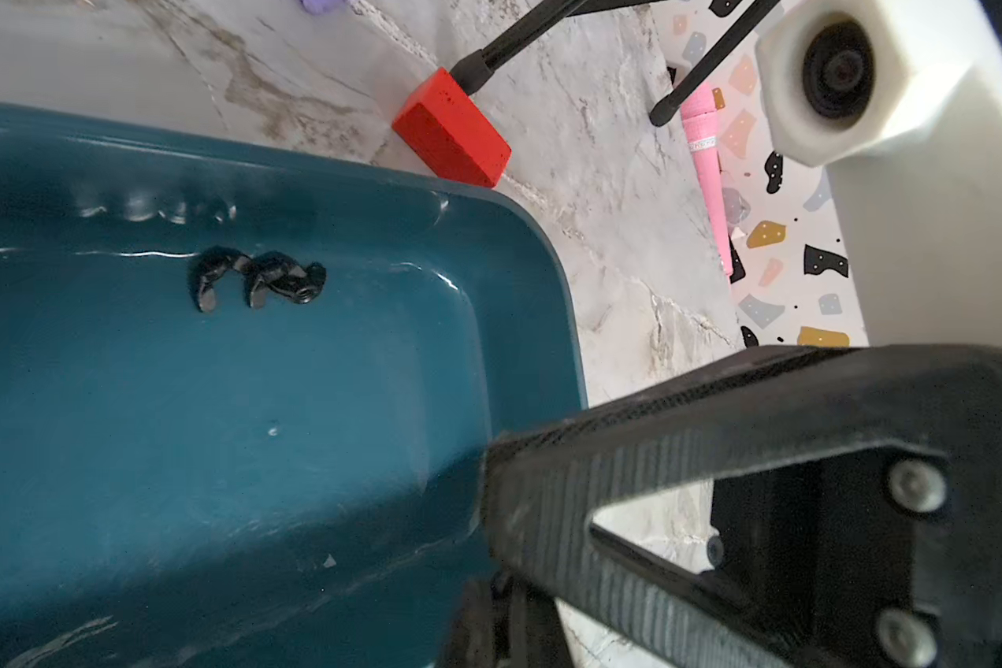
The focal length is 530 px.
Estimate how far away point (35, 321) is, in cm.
16.5
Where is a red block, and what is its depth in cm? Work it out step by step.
Position in the image: (443, 124)
Edges: (413, 92), (495, 182)
Size in pixels = √((495 - 413)² + (182 - 92)²) = 122 px
Real size ≈ 5.8 cm
Distance from the camera = focal length · real size / size in pixels = 530 · 5.8 / 122 = 25.2 cm
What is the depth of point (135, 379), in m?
0.180
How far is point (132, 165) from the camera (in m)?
0.151
